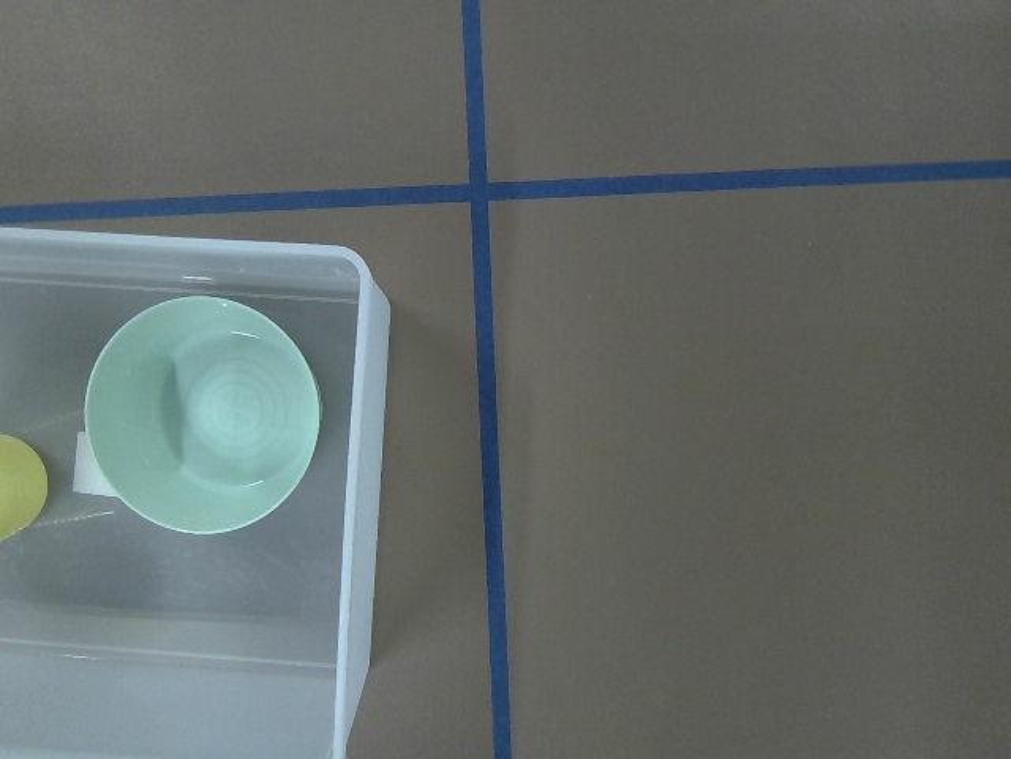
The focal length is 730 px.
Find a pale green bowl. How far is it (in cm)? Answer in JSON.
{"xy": [201, 404], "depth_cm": 41.0}
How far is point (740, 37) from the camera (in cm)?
40.0
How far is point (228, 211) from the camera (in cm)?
40.9
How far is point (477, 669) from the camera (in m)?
0.412
